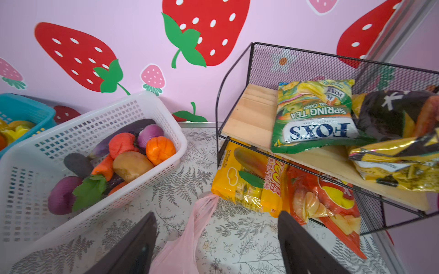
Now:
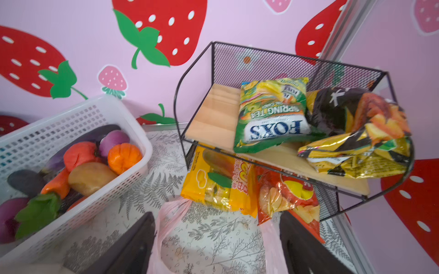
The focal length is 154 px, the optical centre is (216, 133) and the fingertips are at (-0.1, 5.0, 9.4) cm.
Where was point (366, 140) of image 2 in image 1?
[436, 146]
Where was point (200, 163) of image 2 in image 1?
[231, 161]
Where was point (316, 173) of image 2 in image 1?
[362, 181]
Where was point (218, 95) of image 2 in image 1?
[253, 95]
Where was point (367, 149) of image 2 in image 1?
[434, 157]
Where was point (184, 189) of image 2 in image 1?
[215, 184]
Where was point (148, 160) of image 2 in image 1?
[182, 153]
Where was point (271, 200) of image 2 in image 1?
[307, 205]
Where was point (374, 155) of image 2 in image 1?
[436, 167]
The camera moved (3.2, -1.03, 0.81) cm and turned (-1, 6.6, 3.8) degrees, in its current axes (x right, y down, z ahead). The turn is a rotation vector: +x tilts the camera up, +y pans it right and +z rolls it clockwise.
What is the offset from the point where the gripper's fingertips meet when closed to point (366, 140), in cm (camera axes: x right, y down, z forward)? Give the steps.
Match in image 1: (436, 146)
Lens distortion: small
With the camera's turn undone = (436, 146) rotated by (1, -6.6, -3.8) degrees = (390, 130)
Disparity in x = 390 - 366 = 24 px
Pixels from centre = 390 - 216 = 174 px
Depth = (focal length * move right - pixels from centre * move ahead) / disparity = (154 * 3.2 - 174 * 0.81) / 24 = (492.8 - 140.94) / 24 = 351.86 / 24 = 14.7 cm
Right of the camera = (x - centre x) * depth / focal length = (366 - 216) * 14.7 / 154 = 14.3 cm
Down from the camera = (y - centre y) * depth / focal length = (140 - 133) * 14.7 / 154 = 0.7 cm
Offset = (right, down, depth) - fingertips = (14.3, 0.7, 14.7) - (-0.1, 5.0, 9.4) = (14.4, -4.3, 5.3) cm
Between the fingers? no
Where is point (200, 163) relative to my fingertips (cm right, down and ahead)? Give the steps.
Match in image 1: (231, 161)
Lens distortion: small
With the camera's turn undone = (231, 161) rotated by (1, -6.6, -3.8) degrees = (215, 158)
Disparity in x = 215 - 200 = 15 px
Pixels from centre = 215 - 216 = -1 px
Depth = (focal length * move right - pixels from centre * move ahead) / disparity = (154 * 3.2 - (-1) * 0.81) / 15 = (492.8 - (-0.81)) / 15 = 493.61 / 15 = 32.9 cm
Right of the camera ~ -3.6 cm
Down from the camera ~ 6.0 cm
Offset = (right, down, depth) - fingertips = (-3.6, 6.0, 32.9) - (-0.1, 5.0, 9.4) = (-3.5, 1.0, 23.5) cm
Between the fingers? no
